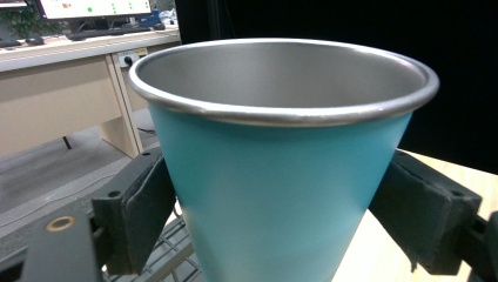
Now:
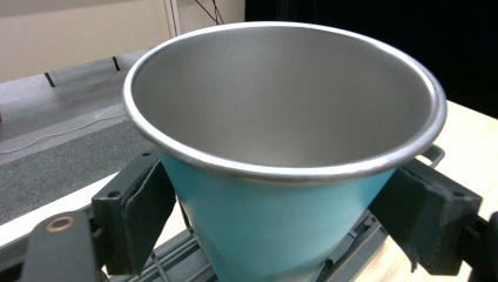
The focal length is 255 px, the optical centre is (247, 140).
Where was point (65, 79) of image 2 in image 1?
[9, 166]
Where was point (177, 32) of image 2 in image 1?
[127, 106]
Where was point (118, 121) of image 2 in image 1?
[71, 200]
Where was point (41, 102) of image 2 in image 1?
out of view
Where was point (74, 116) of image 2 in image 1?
[21, 203]
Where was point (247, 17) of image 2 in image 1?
hidden
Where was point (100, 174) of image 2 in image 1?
hidden
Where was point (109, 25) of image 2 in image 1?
[59, 108]
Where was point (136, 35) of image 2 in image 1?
[87, 114]
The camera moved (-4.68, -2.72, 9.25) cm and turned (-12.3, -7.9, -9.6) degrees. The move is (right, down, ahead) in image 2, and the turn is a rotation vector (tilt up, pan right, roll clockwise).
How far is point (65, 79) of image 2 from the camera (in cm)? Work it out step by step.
Same point in image 1: (9, 166)
Lens distortion: small
Corrected for the turn = (9, 166) rotated by (12.3, 7.9, 9.6) degrees = (68, 78)
Disparity in x = 68 − 65 = 3 px, too small to triangulate
Depth by eye ≈ 175.1 cm
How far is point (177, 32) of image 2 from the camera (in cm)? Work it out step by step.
Same point in image 1: (127, 106)
Lens distortion: small
Corrected for the turn = (127, 106) rotated by (12.3, 7.9, 9.6) degrees = (174, 34)
Disparity in x = 174 − 177 = -3 px, too small to triangulate
Depth by eye ≈ 136.2 cm
